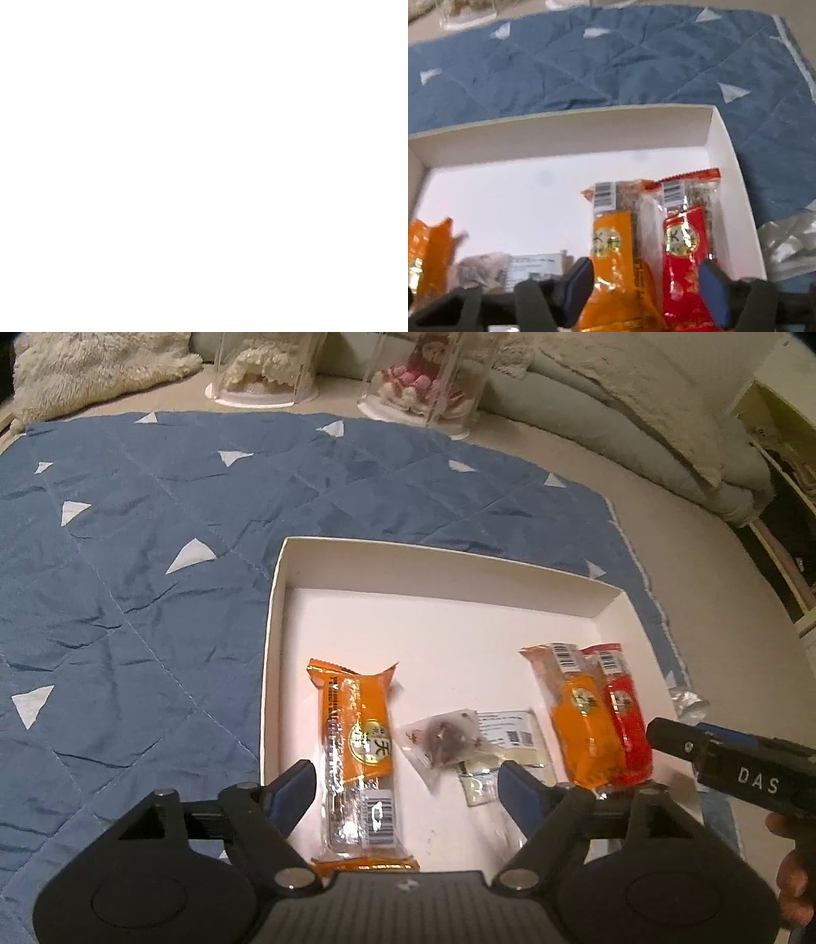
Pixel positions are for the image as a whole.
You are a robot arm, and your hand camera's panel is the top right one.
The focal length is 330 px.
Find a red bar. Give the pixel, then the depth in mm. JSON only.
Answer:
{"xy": [686, 248], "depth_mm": 220}

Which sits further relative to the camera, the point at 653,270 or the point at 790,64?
the point at 790,64

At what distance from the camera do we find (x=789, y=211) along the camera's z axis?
0.261m

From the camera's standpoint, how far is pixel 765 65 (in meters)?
0.387

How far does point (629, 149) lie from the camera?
1.037ft

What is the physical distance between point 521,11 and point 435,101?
310 millimetres

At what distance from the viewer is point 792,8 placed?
1.756 ft

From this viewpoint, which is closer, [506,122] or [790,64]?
[506,122]

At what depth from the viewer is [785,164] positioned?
0.962 ft

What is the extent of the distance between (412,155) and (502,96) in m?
0.134

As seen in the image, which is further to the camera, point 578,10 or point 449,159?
point 578,10

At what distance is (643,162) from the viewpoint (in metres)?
0.307

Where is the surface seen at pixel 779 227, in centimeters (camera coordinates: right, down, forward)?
(13.8, 4.9, 24.1)

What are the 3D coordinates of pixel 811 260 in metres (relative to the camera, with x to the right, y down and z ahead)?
(0.159, 0.075, 0.219)

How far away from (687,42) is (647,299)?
354 millimetres

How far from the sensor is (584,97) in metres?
0.372

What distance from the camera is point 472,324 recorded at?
0.068m

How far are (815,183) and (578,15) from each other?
42.0cm

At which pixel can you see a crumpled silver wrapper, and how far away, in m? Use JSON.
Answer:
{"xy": [811, 239], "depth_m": 0.225}
